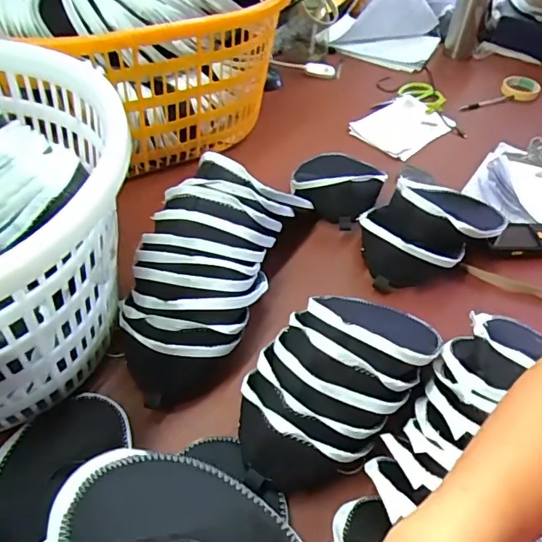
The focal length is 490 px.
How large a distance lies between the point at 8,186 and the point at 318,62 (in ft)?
3.029

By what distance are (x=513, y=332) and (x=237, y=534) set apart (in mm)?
486

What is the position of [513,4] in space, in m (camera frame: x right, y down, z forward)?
(0.595, -0.653, 1.207)

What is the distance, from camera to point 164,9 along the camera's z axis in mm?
866

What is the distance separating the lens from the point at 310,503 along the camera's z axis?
21.78 inches

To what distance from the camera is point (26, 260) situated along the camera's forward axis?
401 mm

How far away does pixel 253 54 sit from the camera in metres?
0.959

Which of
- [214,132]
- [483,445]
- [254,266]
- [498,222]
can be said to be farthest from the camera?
[214,132]

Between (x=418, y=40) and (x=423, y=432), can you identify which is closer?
(x=423, y=432)

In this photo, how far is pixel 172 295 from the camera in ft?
1.991

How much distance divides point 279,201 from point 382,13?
31.34 inches

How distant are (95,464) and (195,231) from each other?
1.026 ft

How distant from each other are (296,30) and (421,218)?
2.706 feet

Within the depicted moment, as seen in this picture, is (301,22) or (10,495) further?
(301,22)

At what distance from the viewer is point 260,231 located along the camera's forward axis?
0.710m

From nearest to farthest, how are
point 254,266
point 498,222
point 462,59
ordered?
point 254,266 → point 498,222 → point 462,59

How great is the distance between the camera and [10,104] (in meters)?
0.675

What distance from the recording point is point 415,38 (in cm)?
131.4

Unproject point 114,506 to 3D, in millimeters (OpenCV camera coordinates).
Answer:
(-125, 188, 393)

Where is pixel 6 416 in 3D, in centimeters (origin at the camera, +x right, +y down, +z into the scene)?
(-30.4, 16.8, 56.6)

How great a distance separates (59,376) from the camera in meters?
0.572

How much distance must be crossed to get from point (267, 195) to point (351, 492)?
41.2cm

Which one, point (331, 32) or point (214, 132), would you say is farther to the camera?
point (331, 32)
